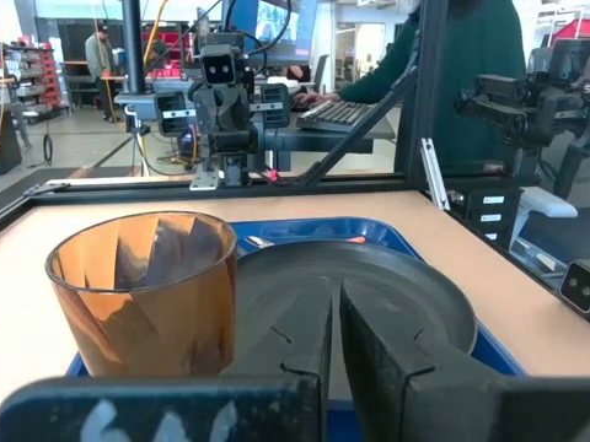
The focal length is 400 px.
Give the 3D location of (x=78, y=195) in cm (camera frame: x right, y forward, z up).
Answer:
(-47.2, 86.7, 5.5)

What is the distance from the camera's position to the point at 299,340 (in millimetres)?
68

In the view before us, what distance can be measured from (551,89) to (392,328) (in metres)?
0.92

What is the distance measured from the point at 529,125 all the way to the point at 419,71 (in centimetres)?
27.8

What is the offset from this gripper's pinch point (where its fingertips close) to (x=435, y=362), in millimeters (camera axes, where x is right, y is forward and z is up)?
(10, -48, -2)

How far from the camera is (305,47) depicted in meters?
1.47

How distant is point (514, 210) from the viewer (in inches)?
34.19

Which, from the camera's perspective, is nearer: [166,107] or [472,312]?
[472,312]

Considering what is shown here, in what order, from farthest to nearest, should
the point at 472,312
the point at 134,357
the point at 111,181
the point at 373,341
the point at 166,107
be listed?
the point at 111,181 → the point at 166,107 → the point at 472,312 → the point at 134,357 → the point at 373,341

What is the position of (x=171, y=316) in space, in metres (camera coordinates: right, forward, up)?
(-0.058, 0.188, -0.045)

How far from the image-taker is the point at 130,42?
110.8 cm

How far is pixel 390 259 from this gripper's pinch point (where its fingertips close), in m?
0.36

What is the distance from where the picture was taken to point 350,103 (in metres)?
1.31

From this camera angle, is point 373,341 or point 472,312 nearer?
point 373,341

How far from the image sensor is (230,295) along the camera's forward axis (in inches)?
8.39

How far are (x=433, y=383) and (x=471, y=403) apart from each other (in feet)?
0.04

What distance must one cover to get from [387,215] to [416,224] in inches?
2.28

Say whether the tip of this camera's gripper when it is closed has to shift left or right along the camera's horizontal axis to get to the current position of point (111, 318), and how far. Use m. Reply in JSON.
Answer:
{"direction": "left", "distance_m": 0.095}

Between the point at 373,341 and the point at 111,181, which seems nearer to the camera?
the point at 373,341

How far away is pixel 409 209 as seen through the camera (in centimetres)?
74.9

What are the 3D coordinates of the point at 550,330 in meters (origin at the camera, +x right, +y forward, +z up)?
(0.263, 0.403, -0.114)

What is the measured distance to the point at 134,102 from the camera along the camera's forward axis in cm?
110.8

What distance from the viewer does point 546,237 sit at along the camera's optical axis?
4.359ft

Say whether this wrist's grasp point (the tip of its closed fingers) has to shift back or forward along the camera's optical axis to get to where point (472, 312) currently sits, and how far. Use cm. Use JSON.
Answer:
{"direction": "forward", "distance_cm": 23.3}

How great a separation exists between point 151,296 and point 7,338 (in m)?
0.35

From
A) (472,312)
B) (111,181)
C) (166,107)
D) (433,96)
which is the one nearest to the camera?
(472,312)

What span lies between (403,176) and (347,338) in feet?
2.71
